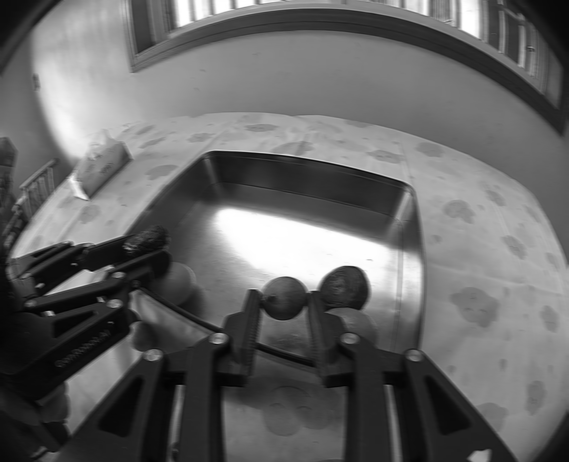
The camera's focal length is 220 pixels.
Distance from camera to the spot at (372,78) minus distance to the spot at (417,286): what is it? The offset in depth of the spot at (372,78) relative to the spot at (417,286) is 26.9 centimeters.
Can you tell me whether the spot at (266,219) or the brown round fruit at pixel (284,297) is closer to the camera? Of the spot at (266,219) and the brown round fruit at pixel (284,297), the lower depth value goes to the brown round fruit at pixel (284,297).
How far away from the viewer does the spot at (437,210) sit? The range from the camera to the spot at (437,210) is 23.0 centimeters.
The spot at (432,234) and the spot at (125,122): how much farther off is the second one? The spot at (125,122) is farther from the camera than the spot at (432,234) by 53.7 centimeters.
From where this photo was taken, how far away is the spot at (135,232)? The distance from the camera to the spot at (135,232) is 16.8 centimeters.
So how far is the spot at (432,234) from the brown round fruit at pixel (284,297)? In the real scene, the spot at (432,234) and the brown round fruit at pixel (284,297) are separated by 19.8 centimeters, point to point.
